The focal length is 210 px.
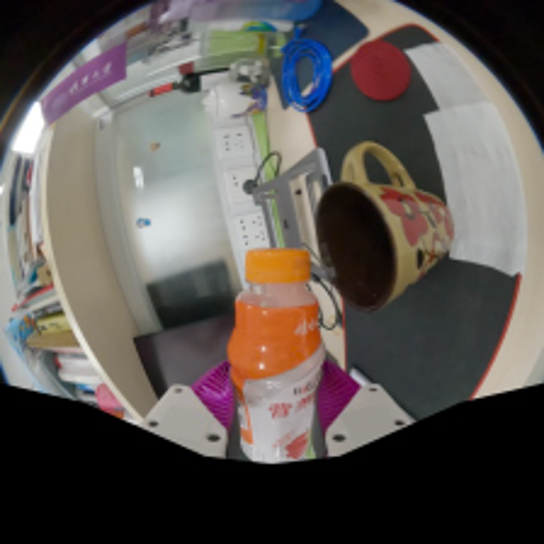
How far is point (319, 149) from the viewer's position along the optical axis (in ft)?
0.89

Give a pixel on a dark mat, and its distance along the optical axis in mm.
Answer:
(416, 326), 200 mm

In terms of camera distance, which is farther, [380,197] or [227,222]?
[227,222]

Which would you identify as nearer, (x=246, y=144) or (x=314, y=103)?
(x=314, y=103)

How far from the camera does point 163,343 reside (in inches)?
17.69

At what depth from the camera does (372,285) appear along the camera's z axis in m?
0.15

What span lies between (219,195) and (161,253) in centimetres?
20.9

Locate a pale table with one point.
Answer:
[295,127]

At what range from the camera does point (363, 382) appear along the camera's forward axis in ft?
1.08

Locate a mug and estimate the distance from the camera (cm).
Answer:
(387,224), 9.4 cm

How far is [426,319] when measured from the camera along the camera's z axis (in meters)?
0.18

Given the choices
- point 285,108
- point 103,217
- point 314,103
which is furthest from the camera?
point 103,217

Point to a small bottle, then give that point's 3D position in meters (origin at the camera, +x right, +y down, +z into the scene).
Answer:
(278,355), at (0.002, 0.040, 0.094)

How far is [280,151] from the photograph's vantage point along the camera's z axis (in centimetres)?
42.0

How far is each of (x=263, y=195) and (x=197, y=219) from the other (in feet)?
0.61

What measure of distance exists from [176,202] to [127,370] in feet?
1.36

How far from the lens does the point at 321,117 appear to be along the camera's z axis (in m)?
0.25

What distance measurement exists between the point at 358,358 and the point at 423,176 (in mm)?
326

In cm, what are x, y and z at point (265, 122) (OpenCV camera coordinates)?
(-1.9, -36.8, 43.2)

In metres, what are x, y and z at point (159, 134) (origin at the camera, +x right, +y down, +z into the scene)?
(-0.296, -0.352, 0.401)

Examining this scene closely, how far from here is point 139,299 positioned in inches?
18.79
